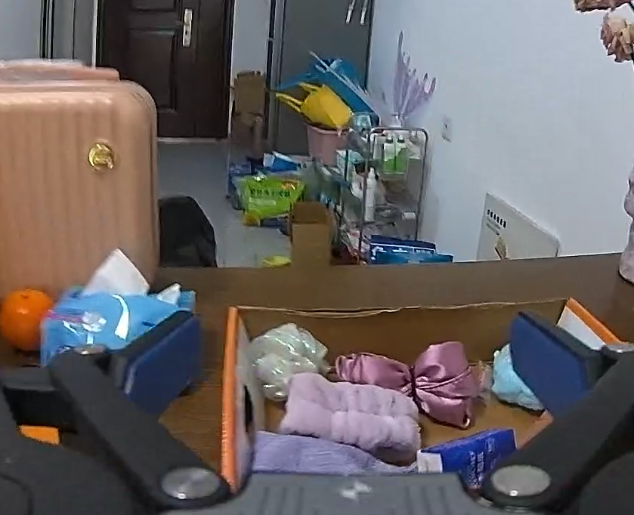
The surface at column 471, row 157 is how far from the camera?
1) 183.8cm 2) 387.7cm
1)
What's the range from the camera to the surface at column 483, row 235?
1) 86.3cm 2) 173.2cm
2)
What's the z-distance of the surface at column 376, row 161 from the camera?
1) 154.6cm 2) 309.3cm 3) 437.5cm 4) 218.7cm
4)
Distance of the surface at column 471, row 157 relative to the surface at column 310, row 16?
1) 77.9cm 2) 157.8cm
2)
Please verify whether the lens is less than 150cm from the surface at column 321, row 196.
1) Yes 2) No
2)
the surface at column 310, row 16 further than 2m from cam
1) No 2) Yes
2)
